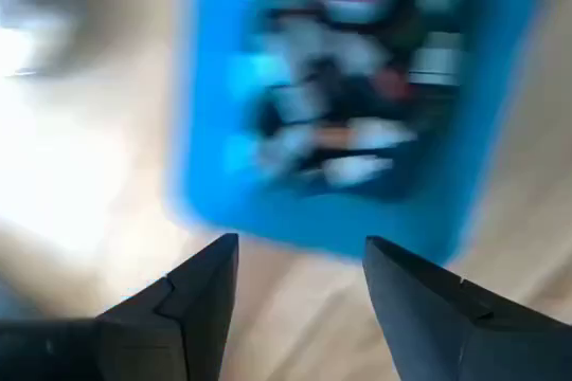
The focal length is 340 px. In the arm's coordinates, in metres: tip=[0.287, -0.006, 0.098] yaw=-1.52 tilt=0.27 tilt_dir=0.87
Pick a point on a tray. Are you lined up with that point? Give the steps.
Tray: at (253, 201)
Spot straight below the gripper: (323, 205)
Gap right in the picture ~ -0.037 m
Gap up in the picture ~ 0.002 m
Picture right, in the arm's axes = (cos(yaw), sin(yaw)) = (cos(-1.52), sin(-1.52)) = (0.051, -0.999)
Picture up, in the arm's axes = (-sin(yaw), cos(yaw)) = (0.999, 0.051)
Move = gap right * picture right + gap up * picture up = -0.037 * (0.051, -0.999) + 0.002 * (0.999, 0.051) = (0.000, 0.037) m
New position = tip + move = (0.287, -0.006) + (0.000, 0.037) = (0.287, 0.031) m
Distance to move = sqrt(0.000**2 + 0.037**2) = 0.037 m
Lined up (within 0.02 m)? 0.037 >= 0.02, so no
